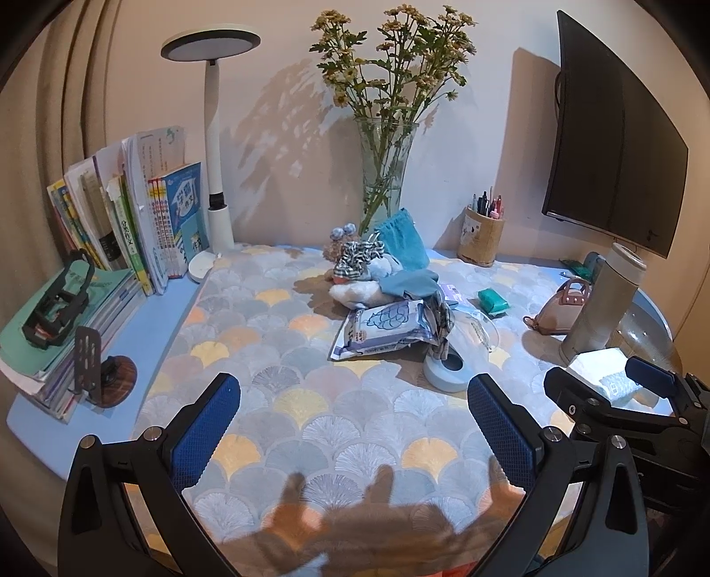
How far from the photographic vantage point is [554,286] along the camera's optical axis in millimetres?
508

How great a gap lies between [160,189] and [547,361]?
2.248 ft

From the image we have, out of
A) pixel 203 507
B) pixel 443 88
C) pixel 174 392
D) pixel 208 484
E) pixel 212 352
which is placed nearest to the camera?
pixel 203 507

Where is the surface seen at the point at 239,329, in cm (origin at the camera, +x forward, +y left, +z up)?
(35.5, 15.6, -4.6)

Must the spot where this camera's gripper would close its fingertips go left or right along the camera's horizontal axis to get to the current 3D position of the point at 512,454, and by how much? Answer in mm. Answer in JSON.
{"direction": "right", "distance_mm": 52}

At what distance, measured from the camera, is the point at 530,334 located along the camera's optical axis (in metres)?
0.37

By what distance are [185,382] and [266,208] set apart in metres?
0.41

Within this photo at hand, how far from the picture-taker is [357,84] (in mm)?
351

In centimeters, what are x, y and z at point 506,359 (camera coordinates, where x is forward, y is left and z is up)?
(33.1, -21.8, -8.9)

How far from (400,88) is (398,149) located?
117 mm

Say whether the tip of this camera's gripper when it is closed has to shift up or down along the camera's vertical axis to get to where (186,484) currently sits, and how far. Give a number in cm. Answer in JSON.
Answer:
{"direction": "down", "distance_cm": 2.4}

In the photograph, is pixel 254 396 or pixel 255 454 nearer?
pixel 255 454

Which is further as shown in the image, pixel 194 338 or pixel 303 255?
pixel 303 255

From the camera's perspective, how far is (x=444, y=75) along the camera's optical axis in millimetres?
344

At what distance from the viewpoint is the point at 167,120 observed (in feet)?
1.29

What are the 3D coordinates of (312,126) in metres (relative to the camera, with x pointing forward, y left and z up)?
(0.457, 0.078, 0.334)

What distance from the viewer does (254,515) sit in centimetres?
16.4

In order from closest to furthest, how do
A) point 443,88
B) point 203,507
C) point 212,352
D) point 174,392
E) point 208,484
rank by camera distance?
point 203,507, point 208,484, point 174,392, point 212,352, point 443,88

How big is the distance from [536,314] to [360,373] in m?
0.35

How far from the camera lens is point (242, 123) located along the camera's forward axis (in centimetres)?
43.7

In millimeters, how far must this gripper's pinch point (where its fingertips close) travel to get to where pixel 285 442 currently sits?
159

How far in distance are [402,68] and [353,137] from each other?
0.19 metres

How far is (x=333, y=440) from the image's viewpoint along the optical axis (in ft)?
0.78

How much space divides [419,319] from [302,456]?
0.19 meters

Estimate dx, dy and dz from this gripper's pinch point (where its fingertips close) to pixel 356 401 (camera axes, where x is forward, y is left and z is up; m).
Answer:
(0.147, -0.005, -0.079)

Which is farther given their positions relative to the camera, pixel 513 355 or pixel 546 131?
pixel 546 131

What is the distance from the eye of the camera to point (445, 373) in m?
0.29
